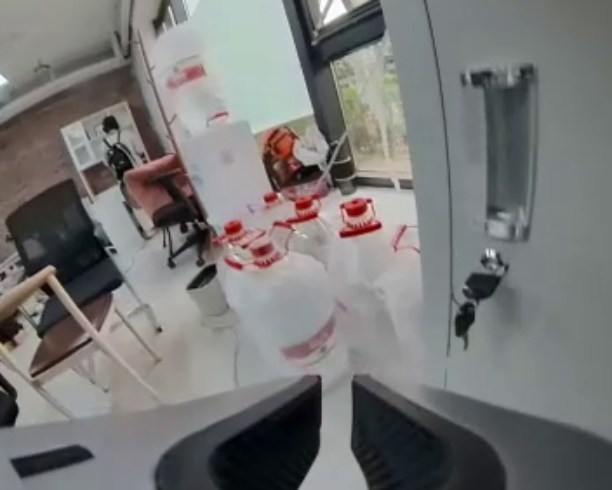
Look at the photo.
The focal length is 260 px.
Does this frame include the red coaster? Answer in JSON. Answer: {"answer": false}
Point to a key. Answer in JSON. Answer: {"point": [470, 285]}
